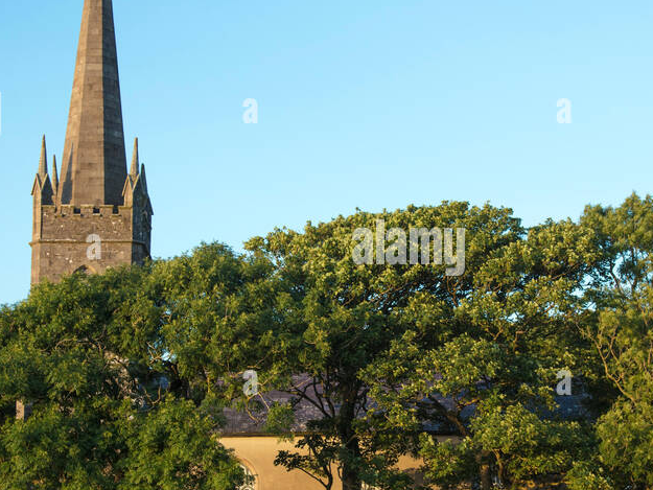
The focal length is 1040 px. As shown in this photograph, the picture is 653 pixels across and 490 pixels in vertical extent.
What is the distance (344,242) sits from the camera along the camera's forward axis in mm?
35765

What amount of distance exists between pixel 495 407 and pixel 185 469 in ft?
30.1

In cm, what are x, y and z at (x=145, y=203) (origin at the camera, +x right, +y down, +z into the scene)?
(-894, -204, 5307)

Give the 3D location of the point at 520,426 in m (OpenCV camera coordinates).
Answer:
(5.62, 5.26, 29.69)

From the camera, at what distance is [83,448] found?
29723 millimetres

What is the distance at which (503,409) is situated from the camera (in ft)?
102

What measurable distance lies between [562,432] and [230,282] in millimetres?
10940

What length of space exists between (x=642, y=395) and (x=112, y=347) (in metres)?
16.1

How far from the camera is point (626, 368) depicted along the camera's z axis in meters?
31.9

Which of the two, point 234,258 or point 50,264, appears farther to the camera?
point 50,264

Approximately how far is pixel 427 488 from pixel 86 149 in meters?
27.7

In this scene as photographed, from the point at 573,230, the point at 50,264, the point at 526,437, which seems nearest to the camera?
the point at 526,437

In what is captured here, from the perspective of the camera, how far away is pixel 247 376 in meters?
30.7

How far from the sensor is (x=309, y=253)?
120 ft

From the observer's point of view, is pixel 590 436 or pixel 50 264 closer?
pixel 590 436

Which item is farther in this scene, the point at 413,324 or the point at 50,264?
the point at 50,264

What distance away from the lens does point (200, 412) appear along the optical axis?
29.3 m

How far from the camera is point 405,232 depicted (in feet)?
112

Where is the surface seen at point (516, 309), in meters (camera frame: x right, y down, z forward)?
(6.05, 2.06, 32.85)

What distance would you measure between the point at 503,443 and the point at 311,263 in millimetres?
9189

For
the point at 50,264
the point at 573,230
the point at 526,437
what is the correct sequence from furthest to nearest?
the point at 50,264 > the point at 573,230 > the point at 526,437

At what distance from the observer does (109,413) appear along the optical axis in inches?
1220

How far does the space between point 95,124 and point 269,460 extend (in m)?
21.2
